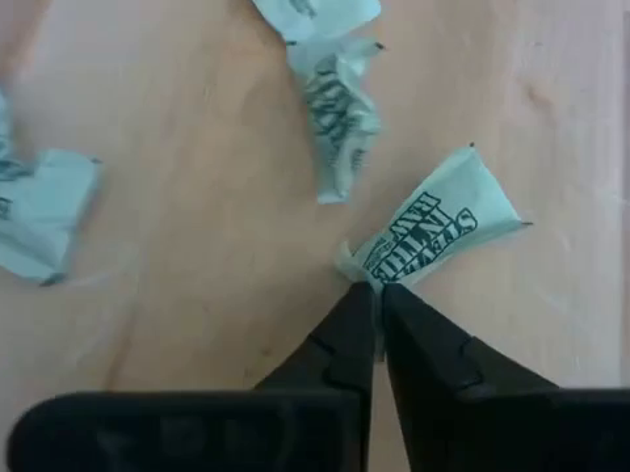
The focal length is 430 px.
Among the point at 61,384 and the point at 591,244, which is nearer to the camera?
the point at 61,384

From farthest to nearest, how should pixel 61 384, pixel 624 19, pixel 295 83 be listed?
1. pixel 624 19
2. pixel 295 83
3. pixel 61 384

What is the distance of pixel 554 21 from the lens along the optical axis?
0.141m

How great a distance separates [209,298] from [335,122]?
55 mm

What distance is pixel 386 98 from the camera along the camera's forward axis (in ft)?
0.410

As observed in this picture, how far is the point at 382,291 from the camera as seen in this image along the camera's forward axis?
10.4cm

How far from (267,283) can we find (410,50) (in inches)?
3.30

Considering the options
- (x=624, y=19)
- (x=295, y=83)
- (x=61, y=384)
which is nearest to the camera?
(x=61, y=384)

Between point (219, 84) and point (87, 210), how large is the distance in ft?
0.155

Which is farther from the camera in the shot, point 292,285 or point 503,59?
point 503,59

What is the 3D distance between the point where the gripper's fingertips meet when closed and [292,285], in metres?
0.025

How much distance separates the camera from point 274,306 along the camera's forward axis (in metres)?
0.107

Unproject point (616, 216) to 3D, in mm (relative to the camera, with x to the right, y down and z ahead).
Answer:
(94, -6, 126)

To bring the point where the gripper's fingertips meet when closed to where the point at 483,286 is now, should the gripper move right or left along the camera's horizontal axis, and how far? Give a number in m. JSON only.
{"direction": "right", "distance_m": 0.028}

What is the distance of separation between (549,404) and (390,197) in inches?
3.39

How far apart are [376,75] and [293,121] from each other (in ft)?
0.098

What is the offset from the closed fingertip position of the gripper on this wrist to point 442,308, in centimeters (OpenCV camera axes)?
(1.6, 0.2, 0.4)

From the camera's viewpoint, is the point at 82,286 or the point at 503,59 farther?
the point at 503,59

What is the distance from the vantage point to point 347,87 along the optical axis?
111mm

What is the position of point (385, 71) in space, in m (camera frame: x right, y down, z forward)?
(0.021, -0.050, 0.127)

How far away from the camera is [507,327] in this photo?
0.371ft

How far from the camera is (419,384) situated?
0.073 meters

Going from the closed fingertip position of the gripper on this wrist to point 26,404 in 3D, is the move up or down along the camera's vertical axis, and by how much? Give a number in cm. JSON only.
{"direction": "down", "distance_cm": 1.8}

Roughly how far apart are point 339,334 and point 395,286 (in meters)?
0.031

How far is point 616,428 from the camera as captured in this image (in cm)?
3.5

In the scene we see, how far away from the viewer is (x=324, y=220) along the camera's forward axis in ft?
0.373

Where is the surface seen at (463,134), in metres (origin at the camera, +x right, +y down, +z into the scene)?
(0.045, -0.031, 0.126)
